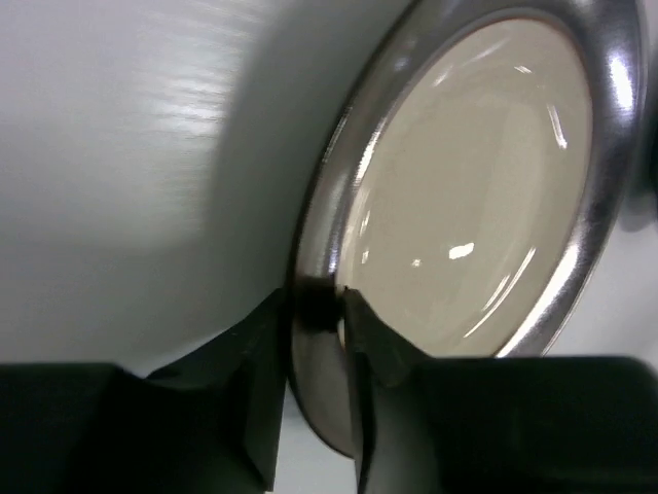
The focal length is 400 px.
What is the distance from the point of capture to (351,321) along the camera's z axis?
10.9 cm

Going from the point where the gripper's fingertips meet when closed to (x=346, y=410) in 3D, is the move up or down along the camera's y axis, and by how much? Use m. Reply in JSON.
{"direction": "down", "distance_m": 0.047}

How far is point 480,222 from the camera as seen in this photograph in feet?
0.653

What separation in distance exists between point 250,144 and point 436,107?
7.5cm

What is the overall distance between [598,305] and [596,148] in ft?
0.635

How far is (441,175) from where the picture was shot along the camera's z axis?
0.168 metres

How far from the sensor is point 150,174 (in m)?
0.105

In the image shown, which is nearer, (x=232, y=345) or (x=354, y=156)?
(x=232, y=345)

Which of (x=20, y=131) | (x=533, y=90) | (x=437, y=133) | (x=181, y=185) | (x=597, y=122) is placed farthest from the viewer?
(x=597, y=122)

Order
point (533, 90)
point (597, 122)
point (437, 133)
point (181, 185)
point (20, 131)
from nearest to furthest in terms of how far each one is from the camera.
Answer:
1. point (20, 131)
2. point (181, 185)
3. point (437, 133)
4. point (533, 90)
5. point (597, 122)

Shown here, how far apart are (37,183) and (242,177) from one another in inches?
1.98

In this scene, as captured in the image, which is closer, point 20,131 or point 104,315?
point 20,131

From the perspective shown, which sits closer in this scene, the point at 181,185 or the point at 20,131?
the point at 20,131

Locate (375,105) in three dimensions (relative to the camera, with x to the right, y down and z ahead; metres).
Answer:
(0.014, -0.045, 0.127)

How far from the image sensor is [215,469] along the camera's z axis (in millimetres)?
67

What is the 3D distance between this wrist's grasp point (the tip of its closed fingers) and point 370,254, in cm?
2.9

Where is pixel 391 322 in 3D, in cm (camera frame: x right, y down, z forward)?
(2.7, 3.4, 18.5)

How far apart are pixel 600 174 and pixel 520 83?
4.19 inches

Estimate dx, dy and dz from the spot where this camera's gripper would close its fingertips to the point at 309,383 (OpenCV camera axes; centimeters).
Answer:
(-0.2, 3.0, -0.4)

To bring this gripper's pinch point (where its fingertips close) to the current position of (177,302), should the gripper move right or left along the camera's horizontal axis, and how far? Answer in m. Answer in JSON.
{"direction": "left", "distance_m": 0.041}

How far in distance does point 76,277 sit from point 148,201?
2.7 cm

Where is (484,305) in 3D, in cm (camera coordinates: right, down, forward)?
(8.7, 3.3, 23.1)

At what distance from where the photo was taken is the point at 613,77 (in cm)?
21.2

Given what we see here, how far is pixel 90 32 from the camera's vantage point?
0.289 ft

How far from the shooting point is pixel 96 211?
10.1 centimetres

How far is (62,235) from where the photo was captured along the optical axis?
99mm
